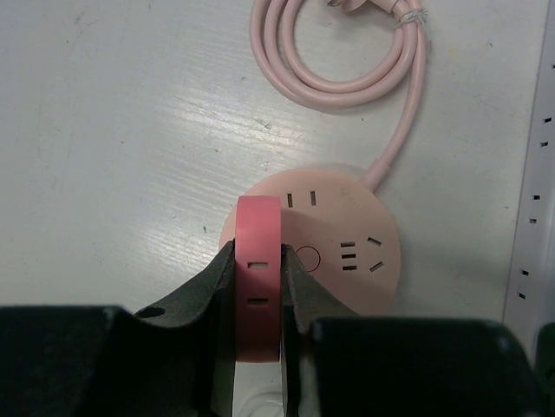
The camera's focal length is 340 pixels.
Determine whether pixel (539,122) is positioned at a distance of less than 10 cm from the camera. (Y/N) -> N
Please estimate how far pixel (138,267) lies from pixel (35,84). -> around 14.4 cm
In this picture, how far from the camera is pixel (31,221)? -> around 23.5 cm
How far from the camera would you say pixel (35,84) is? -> around 23.0 cm
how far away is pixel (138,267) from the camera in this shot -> around 22.7 cm
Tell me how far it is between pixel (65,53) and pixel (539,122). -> around 29.7 cm
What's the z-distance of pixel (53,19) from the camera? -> around 22.6 cm
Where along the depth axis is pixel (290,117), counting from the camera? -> around 21.2 cm
